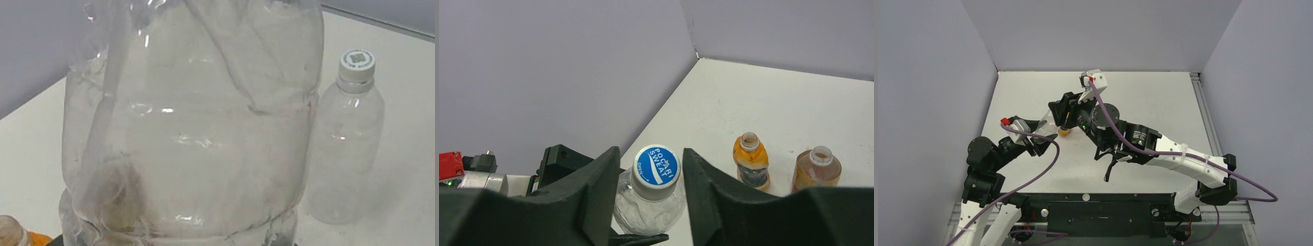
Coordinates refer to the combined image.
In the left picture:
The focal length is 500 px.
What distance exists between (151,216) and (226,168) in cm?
1.6

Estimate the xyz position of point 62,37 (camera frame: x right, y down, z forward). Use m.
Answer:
(-0.252, -0.137, 0.813)

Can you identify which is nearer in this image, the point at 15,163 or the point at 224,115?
the point at 224,115

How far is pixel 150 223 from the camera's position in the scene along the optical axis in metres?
0.086

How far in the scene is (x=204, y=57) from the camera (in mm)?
88

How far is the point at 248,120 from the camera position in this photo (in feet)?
0.290

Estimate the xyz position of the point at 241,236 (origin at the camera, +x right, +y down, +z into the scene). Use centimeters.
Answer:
(0.4, 2.1, 8.9)

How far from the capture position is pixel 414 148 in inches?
25.25

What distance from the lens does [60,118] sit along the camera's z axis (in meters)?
0.746

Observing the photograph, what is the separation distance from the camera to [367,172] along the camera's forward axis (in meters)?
0.520

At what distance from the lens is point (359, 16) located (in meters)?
0.902

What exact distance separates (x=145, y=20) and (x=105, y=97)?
0.050 feet

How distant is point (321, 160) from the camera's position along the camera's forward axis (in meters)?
0.506

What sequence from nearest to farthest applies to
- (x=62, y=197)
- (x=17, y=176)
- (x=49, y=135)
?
(x=62, y=197) → (x=17, y=176) → (x=49, y=135)

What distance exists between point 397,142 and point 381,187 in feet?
0.270

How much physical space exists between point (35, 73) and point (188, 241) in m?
0.770

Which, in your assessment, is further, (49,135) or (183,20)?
(49,135)
